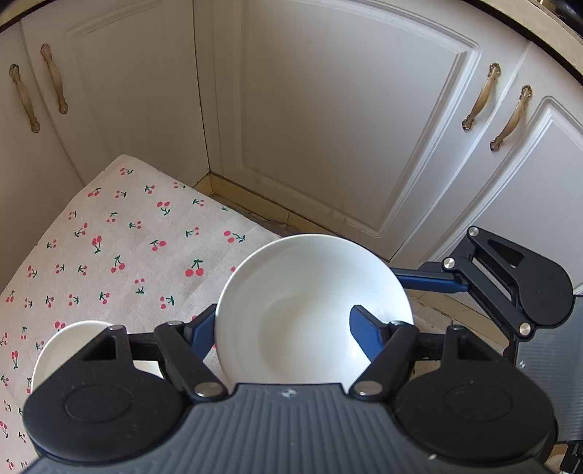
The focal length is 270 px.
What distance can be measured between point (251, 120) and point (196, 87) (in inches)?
7.00

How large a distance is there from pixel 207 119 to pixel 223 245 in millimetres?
601

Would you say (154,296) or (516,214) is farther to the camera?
(516,214)

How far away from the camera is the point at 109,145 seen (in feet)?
1.452

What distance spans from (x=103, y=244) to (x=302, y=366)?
0.195m

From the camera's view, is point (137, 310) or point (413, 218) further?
point (413, 218)

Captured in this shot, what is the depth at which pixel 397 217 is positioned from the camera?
23.65 inches

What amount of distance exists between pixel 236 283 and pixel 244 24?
0.531 m

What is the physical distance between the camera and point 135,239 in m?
0.207

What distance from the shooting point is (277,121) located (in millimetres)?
574

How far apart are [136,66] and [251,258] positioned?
0.515 metres

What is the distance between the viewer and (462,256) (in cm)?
13.5

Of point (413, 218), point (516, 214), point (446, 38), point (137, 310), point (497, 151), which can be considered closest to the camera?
point (137, 310)

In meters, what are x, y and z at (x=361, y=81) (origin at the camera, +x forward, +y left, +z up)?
(0.404, -0.128, 0.288)

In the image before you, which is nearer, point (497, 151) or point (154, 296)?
point (154, 296)

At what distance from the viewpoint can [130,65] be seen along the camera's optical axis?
0.372 m

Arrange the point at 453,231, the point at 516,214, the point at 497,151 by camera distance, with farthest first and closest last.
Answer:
the point at 453,231 > the point at 516,214 > the point at 497,151

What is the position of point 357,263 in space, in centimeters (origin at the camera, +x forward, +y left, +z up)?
(15.4, -4.0, -1.1)

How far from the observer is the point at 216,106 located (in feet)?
2.024

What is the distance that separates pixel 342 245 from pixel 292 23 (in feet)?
1.475

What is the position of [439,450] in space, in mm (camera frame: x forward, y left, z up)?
(36, -30, -41)

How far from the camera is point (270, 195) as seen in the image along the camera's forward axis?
79.6 cm

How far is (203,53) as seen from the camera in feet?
1.627
